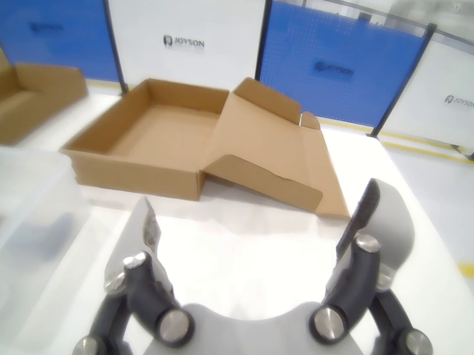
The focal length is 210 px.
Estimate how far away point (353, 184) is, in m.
0.435
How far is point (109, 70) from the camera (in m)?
2.208
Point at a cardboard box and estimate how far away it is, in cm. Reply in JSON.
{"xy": [165, 135], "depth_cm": 45.6}
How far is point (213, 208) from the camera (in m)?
0.337
